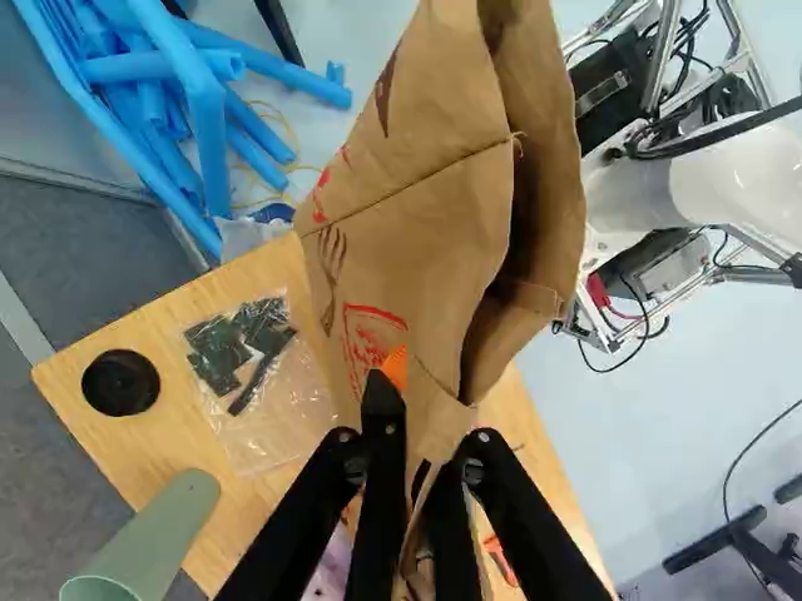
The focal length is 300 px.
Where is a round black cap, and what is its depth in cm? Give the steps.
Location: (122, 382)
Endpoints: (120, 349), (120, 416)
Span in pixels = 416 − 349 = 67 px
Physical span ≈ 8.7 cm
Depth = focal length × physical span / span in pixels = 300 × 8.7 / 67 = 39.0 cm
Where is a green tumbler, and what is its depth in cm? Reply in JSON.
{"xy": [156, 539], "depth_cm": 31.5}
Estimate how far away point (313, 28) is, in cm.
93.7
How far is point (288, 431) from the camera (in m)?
0.421
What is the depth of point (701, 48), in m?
0.994
